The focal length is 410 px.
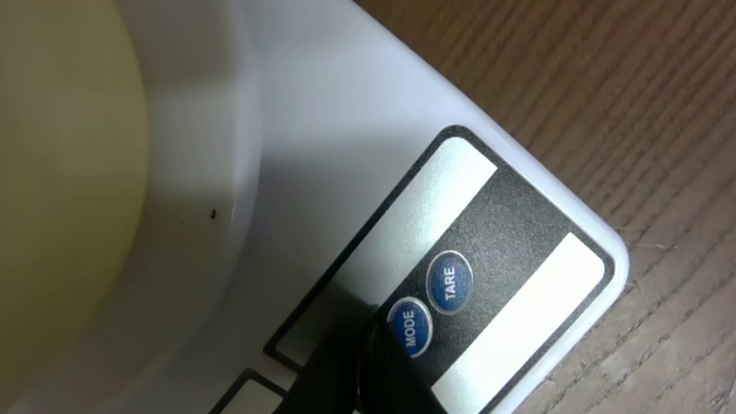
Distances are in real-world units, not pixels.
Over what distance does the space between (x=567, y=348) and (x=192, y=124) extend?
0.101 meters

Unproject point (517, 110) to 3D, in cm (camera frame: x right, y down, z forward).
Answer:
(4.0, -2.6, 11.1)

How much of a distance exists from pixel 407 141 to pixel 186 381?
2.98 inches

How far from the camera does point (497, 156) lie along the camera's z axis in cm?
9.2

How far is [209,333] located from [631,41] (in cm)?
13.0

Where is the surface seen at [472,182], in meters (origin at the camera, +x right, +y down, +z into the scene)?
(0.023, -0.005, 0.092)

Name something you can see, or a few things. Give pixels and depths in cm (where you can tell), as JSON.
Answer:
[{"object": "bowl", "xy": [41, 171]}, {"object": "scale", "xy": [331, 120], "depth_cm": 8.8}]

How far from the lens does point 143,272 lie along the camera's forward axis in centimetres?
7.9

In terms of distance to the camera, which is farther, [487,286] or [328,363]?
[487,286]

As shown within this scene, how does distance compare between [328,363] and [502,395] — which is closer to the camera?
[328,363]

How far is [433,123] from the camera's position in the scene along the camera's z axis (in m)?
0.090

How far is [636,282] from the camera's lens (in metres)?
0.116

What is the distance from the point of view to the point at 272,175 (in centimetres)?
8.9

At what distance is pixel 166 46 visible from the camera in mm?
73

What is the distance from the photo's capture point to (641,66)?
109 millimetres

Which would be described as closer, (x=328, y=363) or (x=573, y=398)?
(x=328, y=363)

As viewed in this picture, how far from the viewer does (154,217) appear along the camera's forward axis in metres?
0.077

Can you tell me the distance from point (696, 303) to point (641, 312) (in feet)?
0.050
